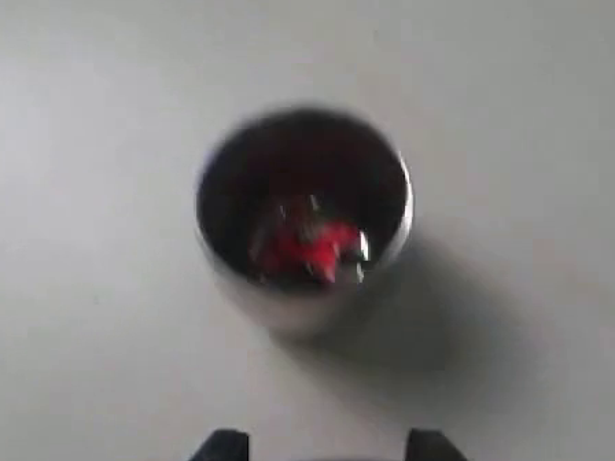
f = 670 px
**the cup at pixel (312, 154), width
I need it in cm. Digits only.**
6.6

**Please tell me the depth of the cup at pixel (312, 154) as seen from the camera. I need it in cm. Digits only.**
22.6

